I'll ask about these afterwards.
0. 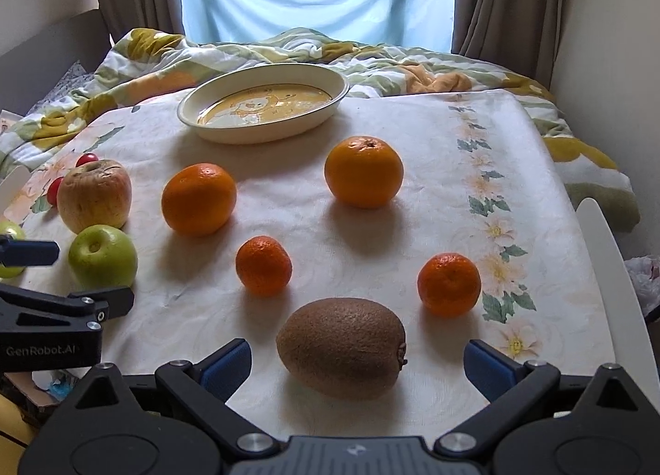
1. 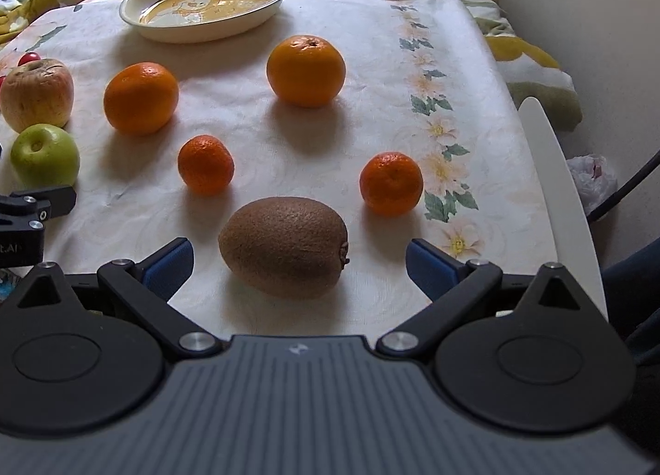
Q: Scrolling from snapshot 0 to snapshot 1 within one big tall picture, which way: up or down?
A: down
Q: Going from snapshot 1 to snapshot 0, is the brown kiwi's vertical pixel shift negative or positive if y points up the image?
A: negative
